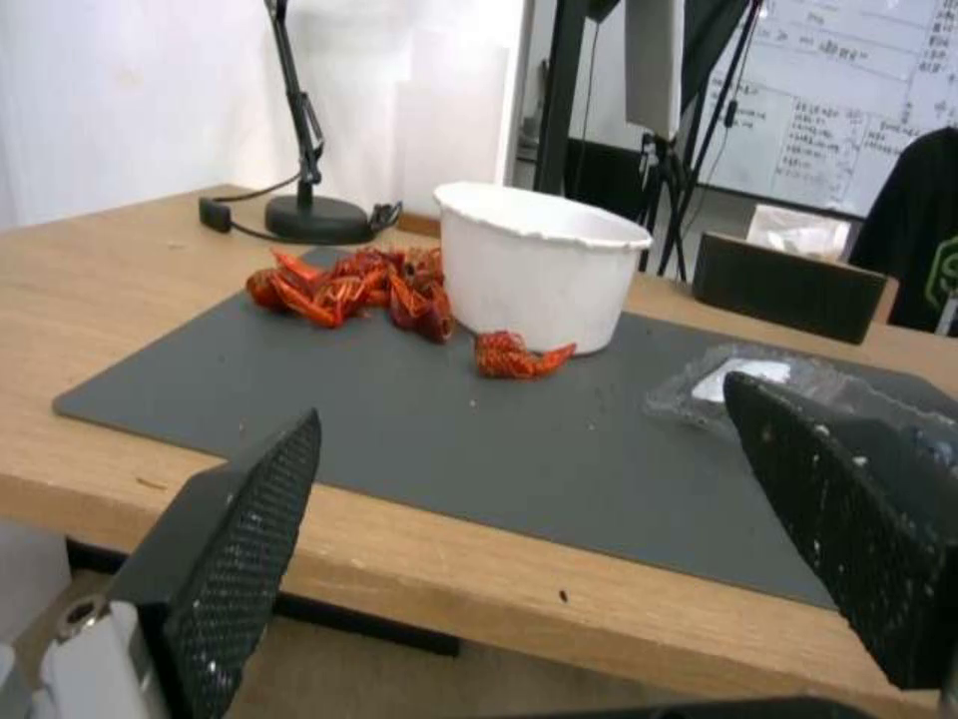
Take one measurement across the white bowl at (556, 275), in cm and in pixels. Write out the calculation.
Real size ≈ 18.1 cm
Edges: (442, 242), (625, 296)
Apparent size = √((625 − 442)² + (296 − 242)²) = 191 px
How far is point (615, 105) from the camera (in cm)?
245.8
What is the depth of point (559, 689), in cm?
110.8
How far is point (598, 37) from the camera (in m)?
2.385
